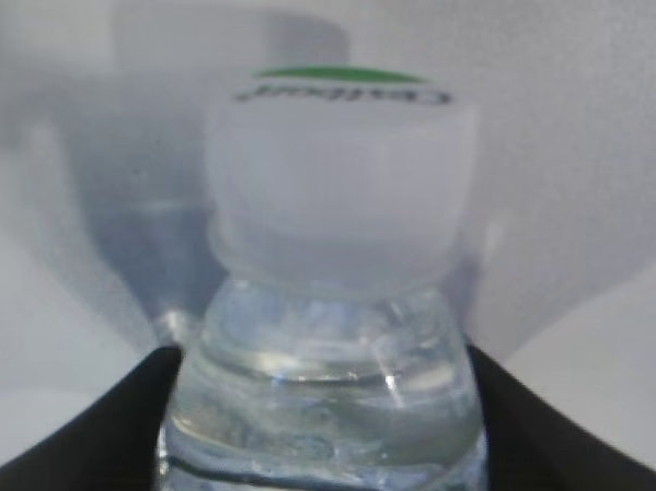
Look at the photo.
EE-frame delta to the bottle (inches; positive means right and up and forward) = (+0.0, +1.4, -0.3)
